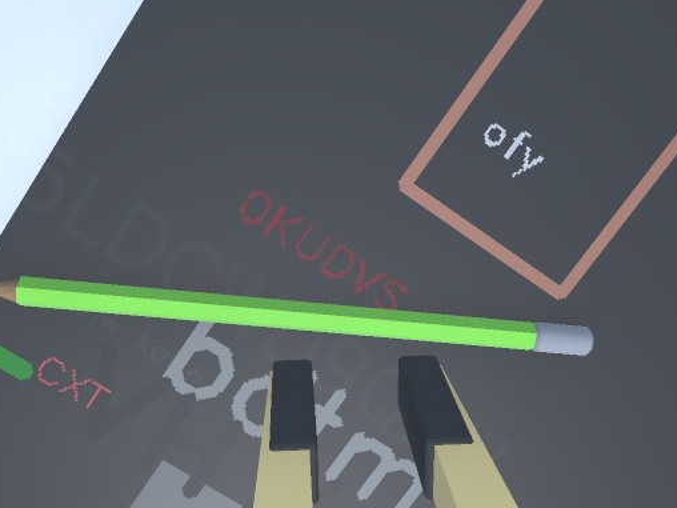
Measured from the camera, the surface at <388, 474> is 19.8 centimetres away.
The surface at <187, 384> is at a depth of 18.8 centimetres.
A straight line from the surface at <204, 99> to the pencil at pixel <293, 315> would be 5.4 centimetres long.
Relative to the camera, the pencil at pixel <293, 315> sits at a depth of 17.9 centimetres.
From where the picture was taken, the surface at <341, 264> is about 18.4 centimetres away.
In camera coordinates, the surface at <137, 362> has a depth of 18.5 centimetres.
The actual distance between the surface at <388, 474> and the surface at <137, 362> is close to 7.1 centimetres.
